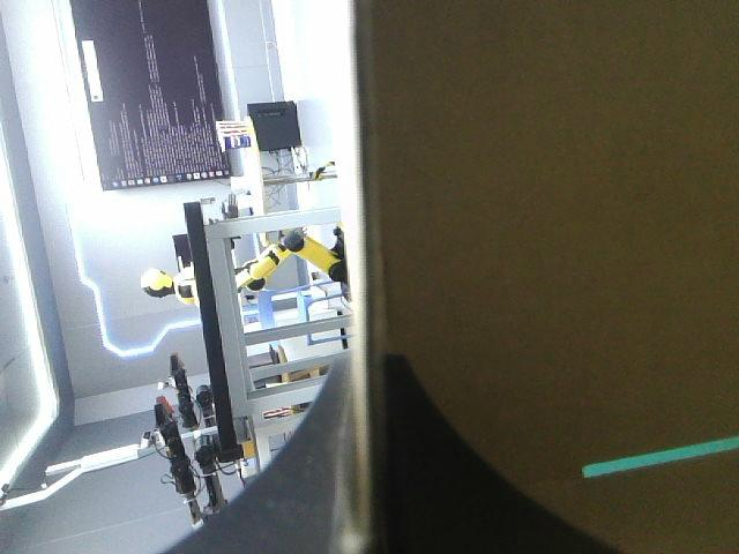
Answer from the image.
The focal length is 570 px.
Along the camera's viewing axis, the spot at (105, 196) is 429 centimeters out.
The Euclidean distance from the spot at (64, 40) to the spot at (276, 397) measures 365 centimeters.
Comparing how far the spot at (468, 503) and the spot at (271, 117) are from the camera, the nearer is the spot at (468, 503).
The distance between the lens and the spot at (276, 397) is 162 centimeters.
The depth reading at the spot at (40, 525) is 327 centimeters.
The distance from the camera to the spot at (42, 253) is 423 centimeters.
